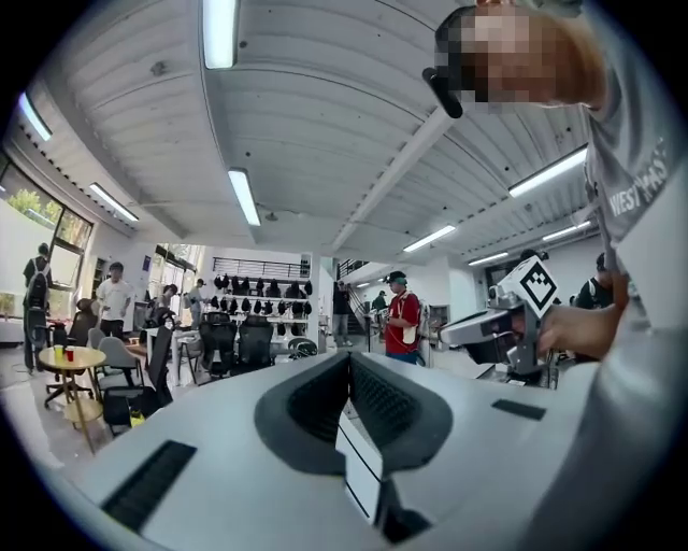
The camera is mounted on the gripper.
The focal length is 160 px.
Input: how far away is the spot at pixel [259, 285] from the camera in this shot
Output: Roughly 296cm from the viewpoint.
Input: what depth is the spot at pixel [283, 241] at
Output: The camera is 389cm from the spot at pixel [283, 241].
Input: Measure how far the spot at pixel [399, 354] and the spot at pixel [382, 206] are from each other.
Output: Best guess: 221cm.
Input: So how far away from us is the spot at pixel [296, 130] in this picture?
Output: 127cm or so.
